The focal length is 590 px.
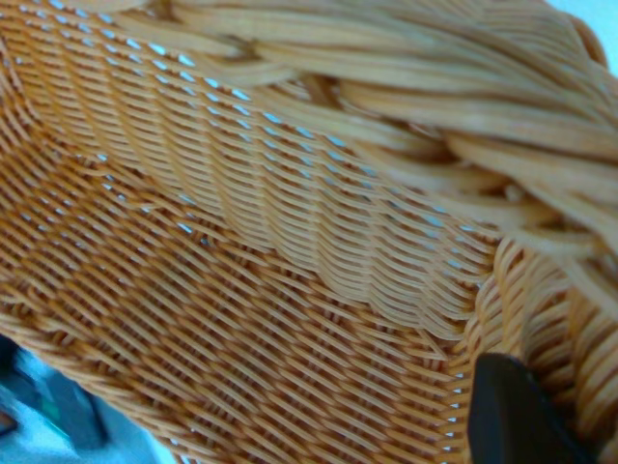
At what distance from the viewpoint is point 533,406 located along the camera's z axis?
0.10 meters

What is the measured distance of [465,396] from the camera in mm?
225

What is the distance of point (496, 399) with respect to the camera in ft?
0.34

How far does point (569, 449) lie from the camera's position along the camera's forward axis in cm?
8.8
